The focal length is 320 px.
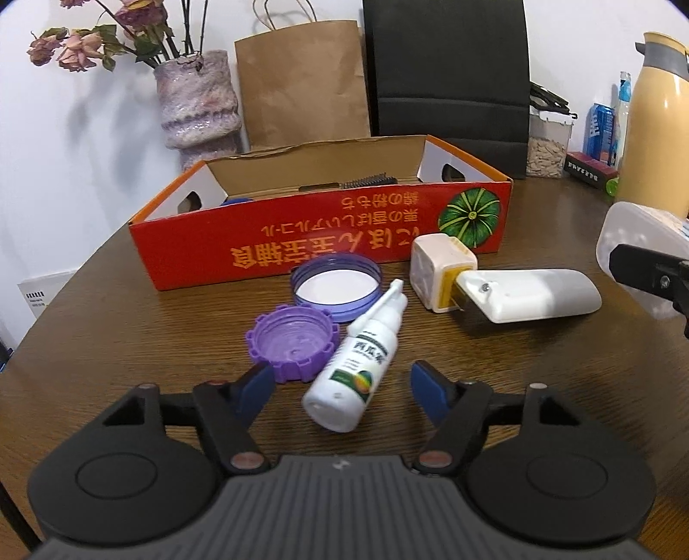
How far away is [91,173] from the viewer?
52.9 cm

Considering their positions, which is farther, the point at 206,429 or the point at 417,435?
the point at 417,435

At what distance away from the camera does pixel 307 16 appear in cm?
40.1

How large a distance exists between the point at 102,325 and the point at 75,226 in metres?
0.62

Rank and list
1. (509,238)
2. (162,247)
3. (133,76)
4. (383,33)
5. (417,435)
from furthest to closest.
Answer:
(133,76) → (383,33) → (509,238) → (162,247) → (417,435)

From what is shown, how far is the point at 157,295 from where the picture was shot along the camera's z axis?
0.854ft

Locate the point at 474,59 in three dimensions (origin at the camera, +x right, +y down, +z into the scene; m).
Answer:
(0.195, -0.340, 0.359)

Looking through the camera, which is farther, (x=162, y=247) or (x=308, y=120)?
(x=308, y=120)

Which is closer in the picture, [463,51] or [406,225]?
[406,225]

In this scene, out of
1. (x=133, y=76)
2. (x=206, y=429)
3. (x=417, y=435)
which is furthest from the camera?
(x=133, y=76)

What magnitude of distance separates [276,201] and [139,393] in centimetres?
17.3

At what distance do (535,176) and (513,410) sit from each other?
1.767 feet

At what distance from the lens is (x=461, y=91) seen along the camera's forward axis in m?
0.39

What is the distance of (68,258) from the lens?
0.65m

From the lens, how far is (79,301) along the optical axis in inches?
10.47

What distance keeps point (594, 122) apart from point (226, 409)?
31.18 inches

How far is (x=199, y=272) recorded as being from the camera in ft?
0.83

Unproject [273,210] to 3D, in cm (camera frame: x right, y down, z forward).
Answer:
(-5.1, -5.7, 22.8)

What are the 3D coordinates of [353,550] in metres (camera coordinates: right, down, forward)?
(0.002, 0.040, 0.036)

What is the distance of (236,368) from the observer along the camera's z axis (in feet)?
0.62

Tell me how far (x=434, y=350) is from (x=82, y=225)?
33.32 inches

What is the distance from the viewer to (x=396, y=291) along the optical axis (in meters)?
0.19

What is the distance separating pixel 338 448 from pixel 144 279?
0.864 ft
